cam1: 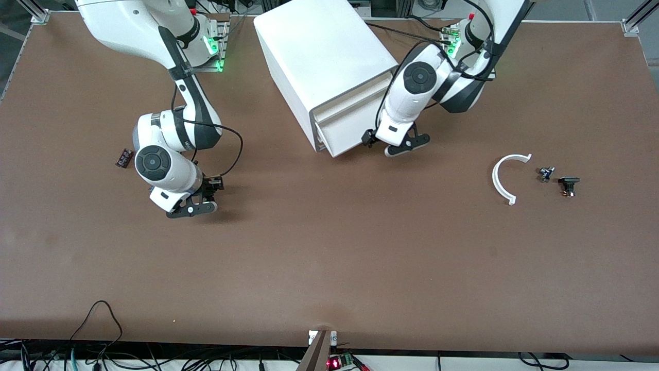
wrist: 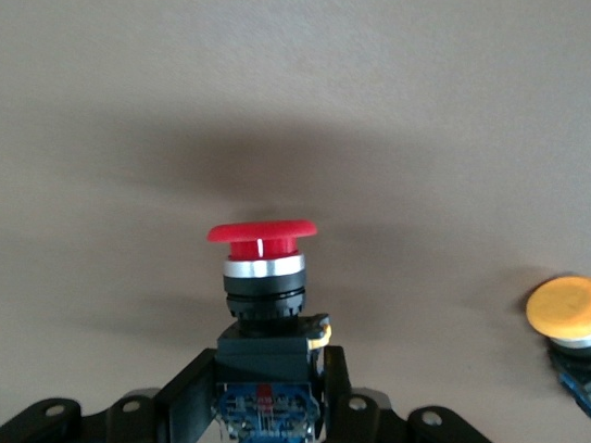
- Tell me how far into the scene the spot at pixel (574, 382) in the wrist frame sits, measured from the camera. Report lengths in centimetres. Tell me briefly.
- Close to 21.3 cm.
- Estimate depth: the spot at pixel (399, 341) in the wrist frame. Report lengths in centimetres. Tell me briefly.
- 22.5 cm.
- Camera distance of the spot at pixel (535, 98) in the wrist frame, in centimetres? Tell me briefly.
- 19.0 cm from the camera.
